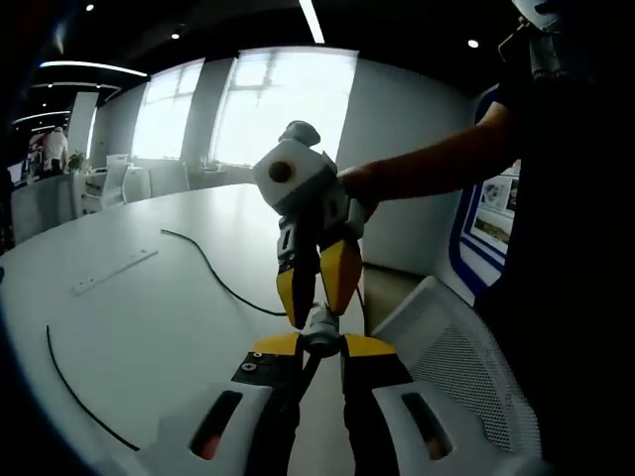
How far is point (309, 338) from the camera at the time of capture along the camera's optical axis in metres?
0.108

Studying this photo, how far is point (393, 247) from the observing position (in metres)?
2.388

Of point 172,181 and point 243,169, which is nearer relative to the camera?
point 172,181

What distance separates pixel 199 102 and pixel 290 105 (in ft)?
5.394

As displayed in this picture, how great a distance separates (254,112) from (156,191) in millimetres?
1697

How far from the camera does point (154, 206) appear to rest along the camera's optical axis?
2.622 ft

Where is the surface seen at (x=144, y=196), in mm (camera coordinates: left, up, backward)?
(2982, 736, -2548)

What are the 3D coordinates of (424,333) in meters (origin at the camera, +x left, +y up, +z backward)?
(-0.166, -0.150, -0.285)

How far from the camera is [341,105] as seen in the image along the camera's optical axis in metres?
2.054

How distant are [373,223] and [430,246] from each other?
0.747 m

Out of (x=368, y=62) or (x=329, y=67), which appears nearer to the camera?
(x=368, y=62)

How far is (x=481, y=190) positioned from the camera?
150.4cm

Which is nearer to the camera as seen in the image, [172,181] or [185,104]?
[172,181]

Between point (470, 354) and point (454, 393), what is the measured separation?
0.054 m

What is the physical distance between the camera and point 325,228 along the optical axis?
0.172 meters

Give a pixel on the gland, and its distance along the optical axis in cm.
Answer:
(319, 334), 10.8 cm

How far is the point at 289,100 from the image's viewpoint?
7.116ft

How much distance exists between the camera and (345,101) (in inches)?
79.91
